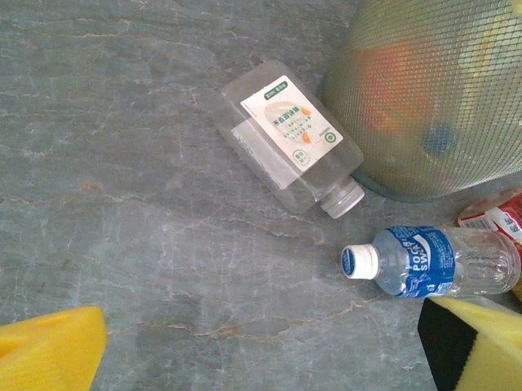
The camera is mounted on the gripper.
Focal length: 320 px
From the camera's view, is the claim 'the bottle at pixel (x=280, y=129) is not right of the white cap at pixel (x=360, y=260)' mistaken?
No

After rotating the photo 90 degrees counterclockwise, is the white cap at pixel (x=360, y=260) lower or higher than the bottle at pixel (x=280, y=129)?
Higher

